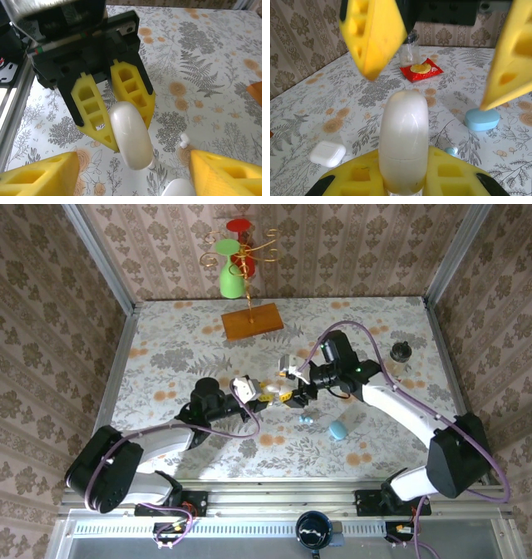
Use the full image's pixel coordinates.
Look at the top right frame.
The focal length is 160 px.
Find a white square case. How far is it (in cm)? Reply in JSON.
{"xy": [327, 153], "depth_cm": 26.8}
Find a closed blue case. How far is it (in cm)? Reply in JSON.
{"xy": [482, 118], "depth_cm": 28.1}
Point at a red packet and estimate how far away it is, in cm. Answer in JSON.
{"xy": [421, 69], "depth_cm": 45.8}
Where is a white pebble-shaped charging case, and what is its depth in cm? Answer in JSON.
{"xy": [404, 139], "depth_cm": 5.6}
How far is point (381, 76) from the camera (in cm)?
50.4
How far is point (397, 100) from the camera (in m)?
0.067
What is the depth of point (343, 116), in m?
0.372
